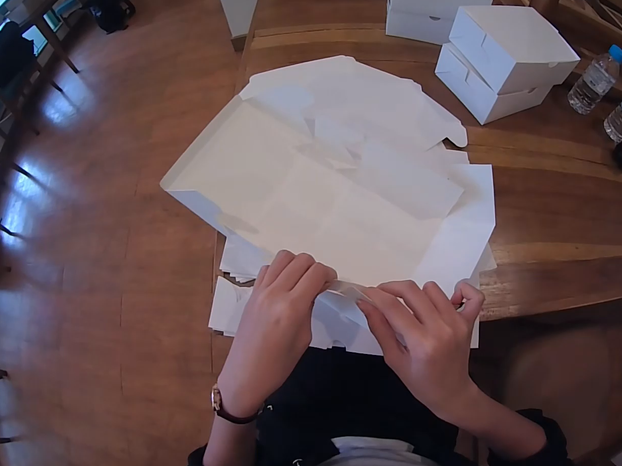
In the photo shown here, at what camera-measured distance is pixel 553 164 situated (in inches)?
14.55

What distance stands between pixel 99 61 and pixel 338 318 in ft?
9.444

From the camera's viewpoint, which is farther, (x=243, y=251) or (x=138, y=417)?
(x=138, y=417)

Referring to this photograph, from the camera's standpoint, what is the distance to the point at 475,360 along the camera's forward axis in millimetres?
614

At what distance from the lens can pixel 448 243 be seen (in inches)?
12.64

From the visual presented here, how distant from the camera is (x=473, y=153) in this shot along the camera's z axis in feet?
1.259

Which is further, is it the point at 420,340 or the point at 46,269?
the point at 46,269

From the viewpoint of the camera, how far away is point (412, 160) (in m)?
0.381

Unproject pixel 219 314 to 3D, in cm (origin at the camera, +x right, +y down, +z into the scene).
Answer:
(-10.4, 9.1, 33.6)

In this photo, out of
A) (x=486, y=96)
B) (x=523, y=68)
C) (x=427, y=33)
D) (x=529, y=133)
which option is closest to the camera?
(x=523, y=68)

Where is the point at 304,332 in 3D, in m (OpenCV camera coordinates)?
(-0.006, 0.084, 0.257)

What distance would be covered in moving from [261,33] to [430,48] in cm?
32.0

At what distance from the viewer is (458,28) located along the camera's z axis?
34.2cm

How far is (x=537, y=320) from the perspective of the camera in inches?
26.79

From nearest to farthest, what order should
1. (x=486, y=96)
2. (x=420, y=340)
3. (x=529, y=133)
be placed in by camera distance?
(x=420, y=340) < (x=486, y=96) < (x=529, y=133)

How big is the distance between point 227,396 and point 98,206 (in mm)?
1509

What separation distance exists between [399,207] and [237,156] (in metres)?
0.210

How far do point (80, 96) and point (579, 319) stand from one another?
318.2cm

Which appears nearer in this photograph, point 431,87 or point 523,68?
point 523,68

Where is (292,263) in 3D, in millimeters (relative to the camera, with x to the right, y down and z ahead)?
(-16, 26, 262)

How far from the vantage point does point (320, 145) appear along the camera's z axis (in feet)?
1.269

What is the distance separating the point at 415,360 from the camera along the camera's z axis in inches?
8.87

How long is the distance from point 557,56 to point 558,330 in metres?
0.751
